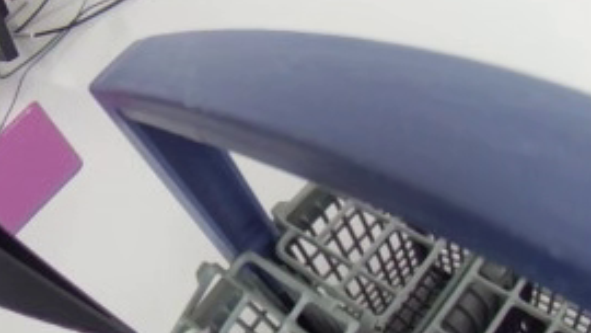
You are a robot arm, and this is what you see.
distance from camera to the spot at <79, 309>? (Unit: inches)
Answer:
In camera coordinates, the spot at <79, 309> has a depth of 4.9 in.
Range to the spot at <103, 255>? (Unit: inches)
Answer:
The distance between the camera and the spot at <103, 255> comes out to 14.7 in.
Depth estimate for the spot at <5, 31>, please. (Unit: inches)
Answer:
The photo places the spot at <5, 31> at a depth of 24.2 in.
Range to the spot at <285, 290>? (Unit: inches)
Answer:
The spot at <285, 290> sits 5.6 in from the camera.
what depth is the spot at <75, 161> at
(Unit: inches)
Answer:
The spot at <75, 161> sits 18.9 in from the camera.
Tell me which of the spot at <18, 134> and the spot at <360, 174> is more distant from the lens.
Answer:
Checking the spot at <18, 134> against the spot at <360, 174>, the farther from the camera turns out to be the spot at <18, 134>.
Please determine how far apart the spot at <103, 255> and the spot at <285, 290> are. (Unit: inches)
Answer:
The spot at <103, 255> and the spot at <285, 290> are 10.9 in apart.
